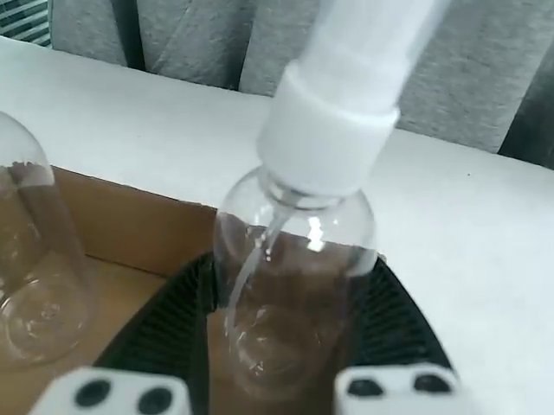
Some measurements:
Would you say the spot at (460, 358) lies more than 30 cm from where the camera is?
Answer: no
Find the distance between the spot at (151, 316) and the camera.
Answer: 10 cm
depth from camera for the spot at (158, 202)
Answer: 18 cm
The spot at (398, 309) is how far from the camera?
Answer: 10 cm
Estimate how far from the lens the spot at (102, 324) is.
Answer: 19 cm
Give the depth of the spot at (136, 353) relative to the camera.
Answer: 8 cm
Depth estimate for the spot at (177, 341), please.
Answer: 9 cm
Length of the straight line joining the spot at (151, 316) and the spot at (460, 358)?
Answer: 16 cm
